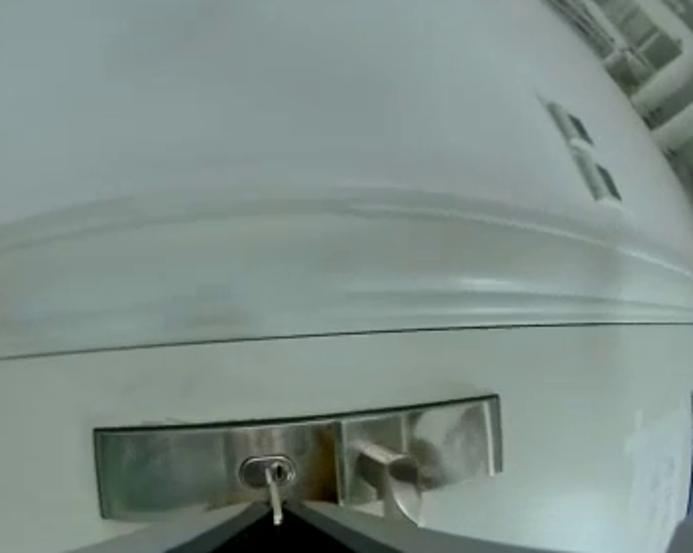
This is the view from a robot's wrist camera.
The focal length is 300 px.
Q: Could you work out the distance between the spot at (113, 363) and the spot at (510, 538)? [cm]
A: Approximately 37.7 cm.
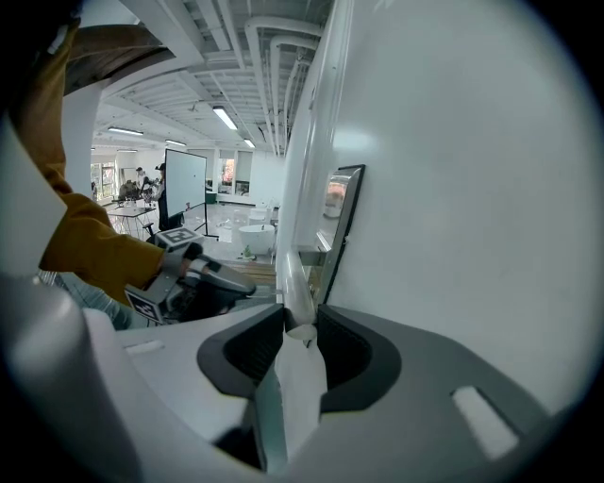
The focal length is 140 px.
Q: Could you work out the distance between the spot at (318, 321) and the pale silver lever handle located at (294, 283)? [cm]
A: Approximately 3.8 cm.
